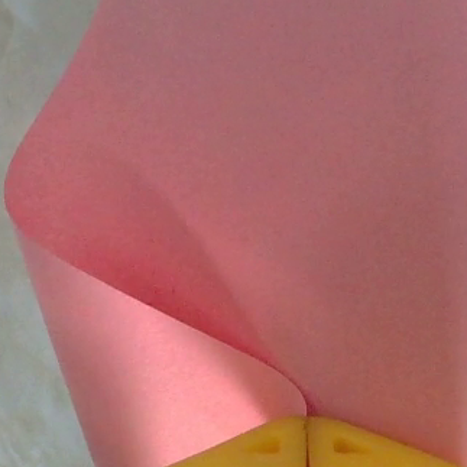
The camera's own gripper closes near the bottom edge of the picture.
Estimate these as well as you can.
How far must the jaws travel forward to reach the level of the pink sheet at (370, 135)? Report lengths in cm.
The pink sheet at (370, 135): 0.9 cm.

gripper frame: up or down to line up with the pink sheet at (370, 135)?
The gripper should go up.

